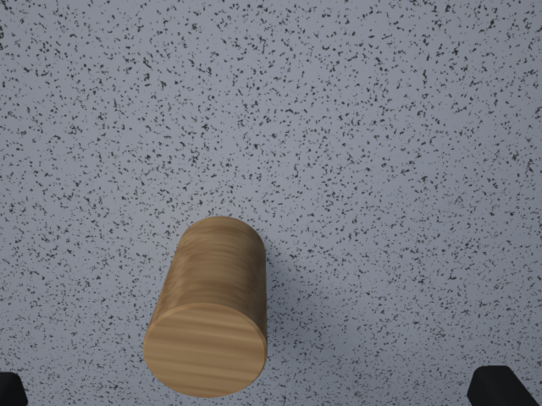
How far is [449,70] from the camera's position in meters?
0.118

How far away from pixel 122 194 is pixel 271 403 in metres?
0.107

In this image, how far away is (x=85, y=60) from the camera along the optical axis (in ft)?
0.377

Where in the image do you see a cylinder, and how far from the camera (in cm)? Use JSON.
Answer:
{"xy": [211, 311], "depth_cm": 9.4}

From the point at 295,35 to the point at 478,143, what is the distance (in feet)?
0.213

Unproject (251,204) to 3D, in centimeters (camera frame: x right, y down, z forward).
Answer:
(-0.6, 0.0, 13.4)

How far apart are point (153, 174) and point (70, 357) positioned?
0.279 ft

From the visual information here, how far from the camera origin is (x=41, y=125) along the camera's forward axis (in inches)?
4.80

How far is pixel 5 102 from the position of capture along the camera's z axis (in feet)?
0.391

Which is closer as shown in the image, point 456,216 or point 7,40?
point 7,40

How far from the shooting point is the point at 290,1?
11.0cm

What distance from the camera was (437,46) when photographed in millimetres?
115

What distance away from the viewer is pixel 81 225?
0.446ft

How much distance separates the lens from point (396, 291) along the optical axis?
150 mm

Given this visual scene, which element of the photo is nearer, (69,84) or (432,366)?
(69,84)

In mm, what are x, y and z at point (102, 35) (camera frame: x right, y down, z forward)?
(-46, -46, 112)

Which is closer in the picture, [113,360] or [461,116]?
[461,116]

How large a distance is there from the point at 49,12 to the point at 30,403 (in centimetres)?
15.1
